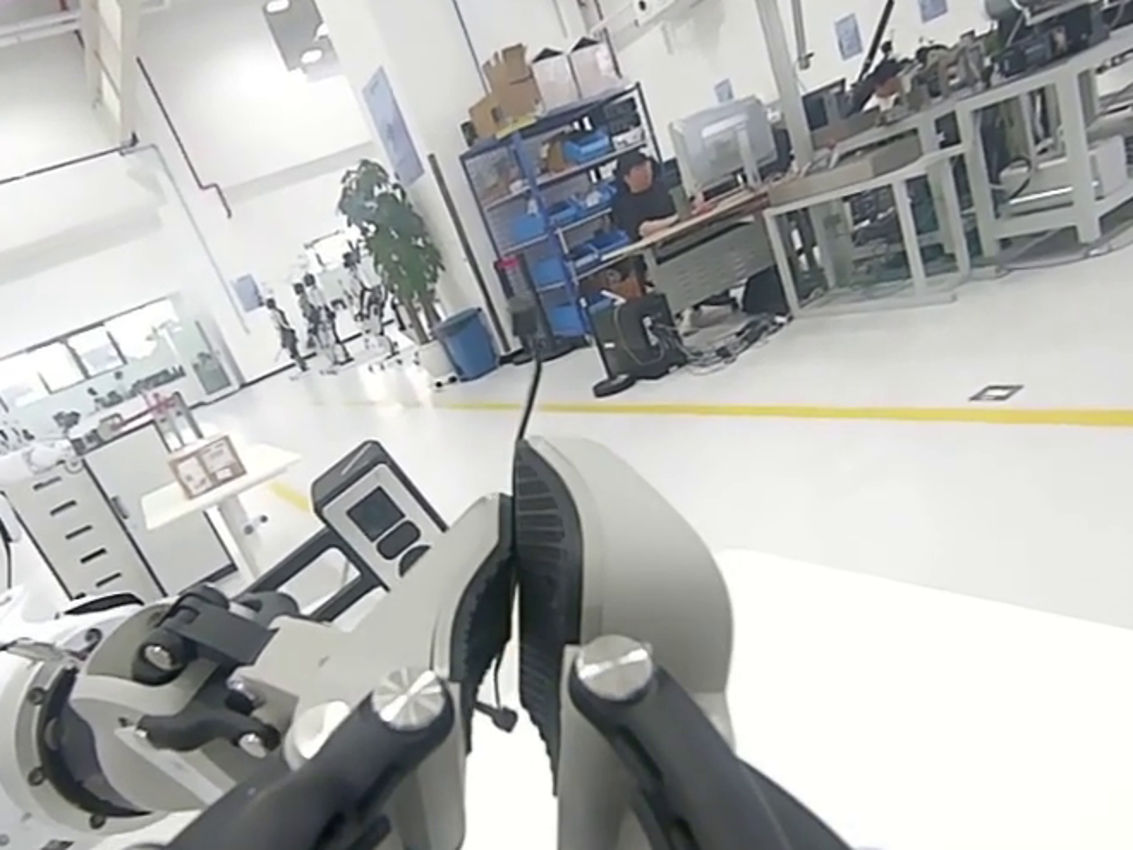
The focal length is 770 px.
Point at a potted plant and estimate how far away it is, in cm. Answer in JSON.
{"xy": [390, 229], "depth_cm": 515.2}
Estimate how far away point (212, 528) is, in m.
3.250
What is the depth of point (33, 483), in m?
2.884
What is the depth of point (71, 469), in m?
3.277
